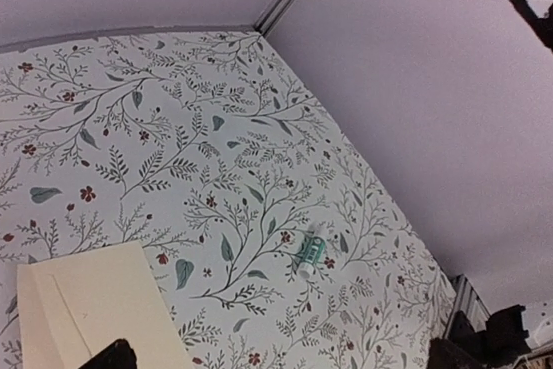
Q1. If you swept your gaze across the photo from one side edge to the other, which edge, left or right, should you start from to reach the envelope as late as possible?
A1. right

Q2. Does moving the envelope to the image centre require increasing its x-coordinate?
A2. yes

